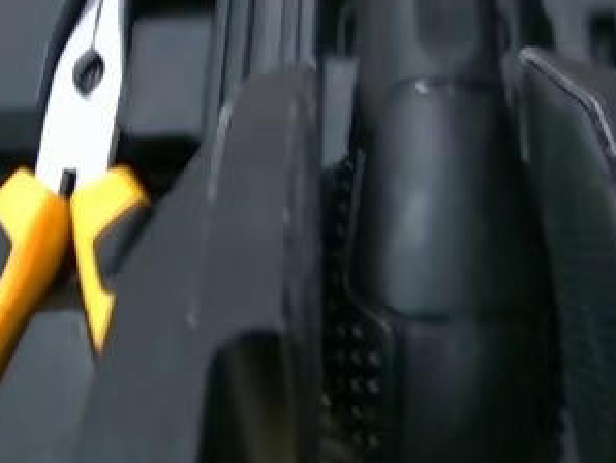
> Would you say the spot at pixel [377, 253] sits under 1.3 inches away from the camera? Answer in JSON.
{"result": false}
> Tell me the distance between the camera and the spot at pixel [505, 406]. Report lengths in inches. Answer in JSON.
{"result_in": 2.9}
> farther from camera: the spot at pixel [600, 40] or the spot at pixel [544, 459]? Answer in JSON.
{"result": "spot at pixel [600, 40]"}
